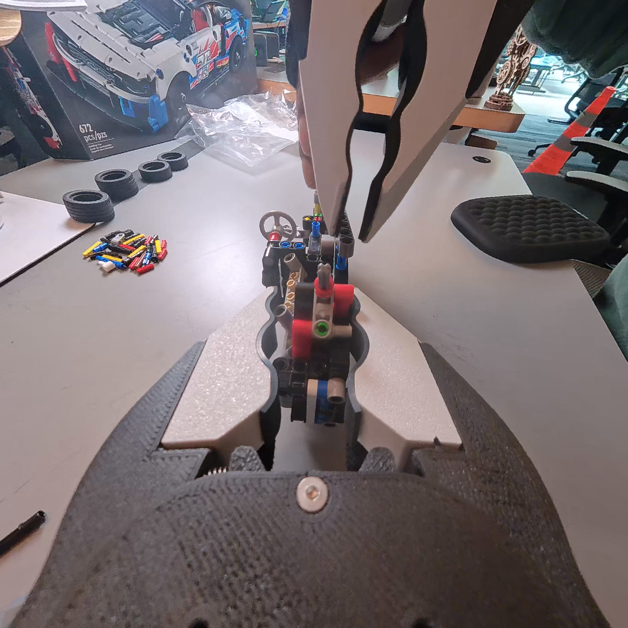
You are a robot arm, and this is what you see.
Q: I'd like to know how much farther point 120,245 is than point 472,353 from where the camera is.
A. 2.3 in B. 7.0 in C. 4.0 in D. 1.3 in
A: A
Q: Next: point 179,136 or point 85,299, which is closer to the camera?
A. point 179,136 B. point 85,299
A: B
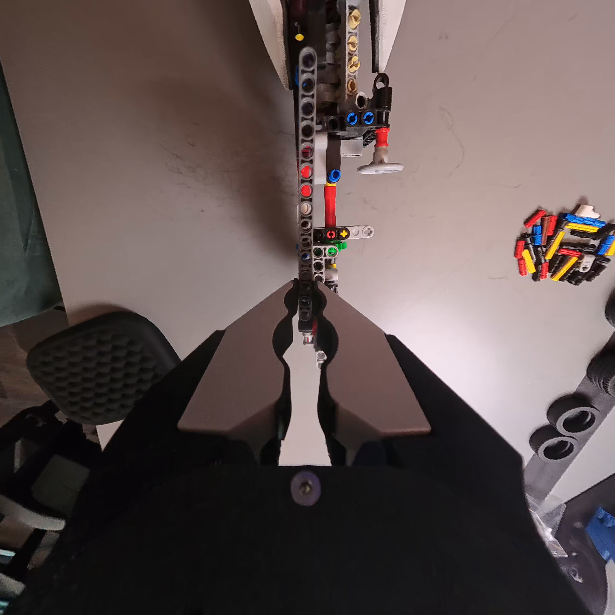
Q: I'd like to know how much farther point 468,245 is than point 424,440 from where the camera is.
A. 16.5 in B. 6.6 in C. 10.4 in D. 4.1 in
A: B
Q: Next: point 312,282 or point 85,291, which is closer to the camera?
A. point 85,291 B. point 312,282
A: B
